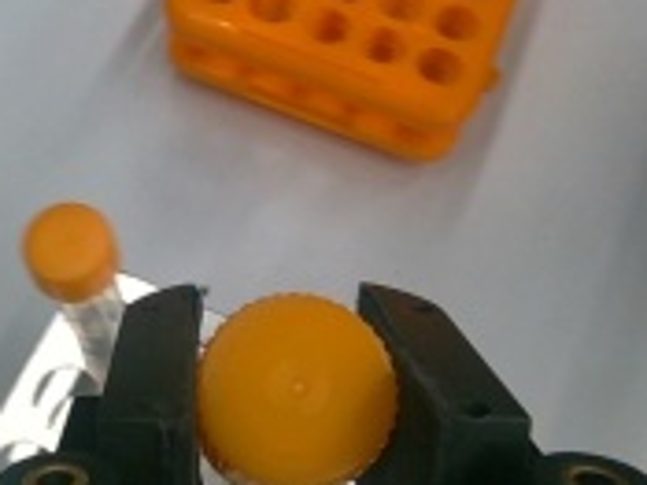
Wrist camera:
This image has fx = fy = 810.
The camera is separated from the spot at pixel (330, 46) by 0.308 metres.
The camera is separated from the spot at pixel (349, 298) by 0.318 metres.
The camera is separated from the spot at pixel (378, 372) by 0.087 metres.
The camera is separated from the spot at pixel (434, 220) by 0.339 metres.
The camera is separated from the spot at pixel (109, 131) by 0.333 metres.
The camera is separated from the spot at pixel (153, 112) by 0.340 metres.
